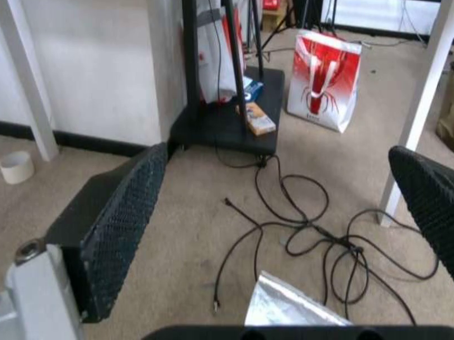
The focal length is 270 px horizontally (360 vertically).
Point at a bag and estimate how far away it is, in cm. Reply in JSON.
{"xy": [323, 93], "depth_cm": 125.1}
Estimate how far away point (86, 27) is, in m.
0.87
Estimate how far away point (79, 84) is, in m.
0.96
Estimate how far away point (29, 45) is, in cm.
91.9
